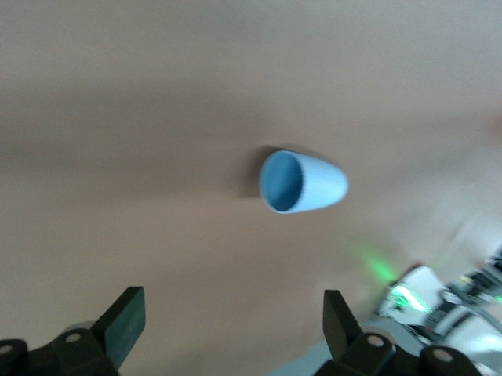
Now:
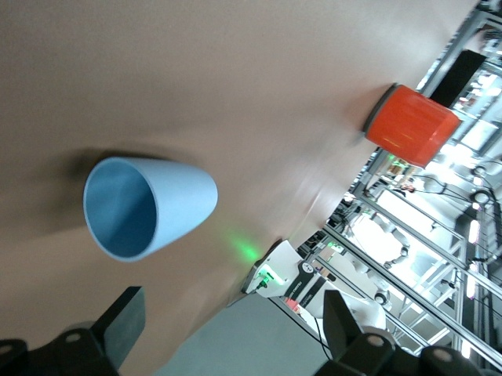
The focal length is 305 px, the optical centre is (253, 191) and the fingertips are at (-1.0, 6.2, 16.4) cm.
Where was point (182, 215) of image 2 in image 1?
[320, 193]
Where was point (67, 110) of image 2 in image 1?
[259, 123]
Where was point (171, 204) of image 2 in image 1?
[314, 182]
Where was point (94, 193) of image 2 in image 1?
[268, 172]
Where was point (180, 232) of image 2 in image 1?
[318, 205]
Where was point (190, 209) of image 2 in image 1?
[326, 191]
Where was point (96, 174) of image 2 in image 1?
[270, 159]
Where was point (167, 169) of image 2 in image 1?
[313, 161]
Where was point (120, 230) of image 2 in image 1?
[282, 197]
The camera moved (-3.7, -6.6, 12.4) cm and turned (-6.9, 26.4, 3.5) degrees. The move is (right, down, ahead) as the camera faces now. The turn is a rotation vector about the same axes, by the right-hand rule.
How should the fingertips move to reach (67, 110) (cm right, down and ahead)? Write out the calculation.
Same point in image 1: (259, 123)
Lens distortion: small, but the parallax is too slight for a reliable depth
Depth ≈ 19.2 cm
Right of the camera ≈ -11.9 cm
Down from the camera ≈ -5.1 cm
From the fingertips = (right, down, depth) - fingertips = (-11.9, -5.1, 19.2) - (-1.0, 6.2, 16.4) = (-10.9, -11.3, 2.8) cm
Would the fingertips close on that exact spot? no
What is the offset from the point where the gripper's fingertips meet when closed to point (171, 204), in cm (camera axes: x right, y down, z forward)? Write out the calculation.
Same point in image 1: (314, 182)
Lens distortion: small
Corrected for the turn = (314, 182) rotated by (6.9, -26.4, -3.5) degrees = (169, 144)
Shift in y = 144 - 204 = -60 px
Pixels from centre = 144 - 191 = -47 px
Depth = (focal length · move down - pixels from centre · move ahead) / shift = (305 · (-6.6) - (-47) · 12.4) / (-60) = (-2013 - (-582.8)) / (-60) = -1430.2 / (-60) = 23.8 cm
Right of the camera = (x - centre x) · depth / focal length = (171 - 253) · 23.8 / 305 = -6.4 cm
Down from the camera = (y - centre y) · depth / focal length = (204 - 191) · 23.8 / 305 = 1.0 cm
From the fingertips = (right, down, depth) - fingertips = (-6.4, 1.0, 23.8) - (-1.0, 6.2, 16.4) = (-5.4, -5.2, 7.4) cm
Would the fingertips close on that exact spot? no
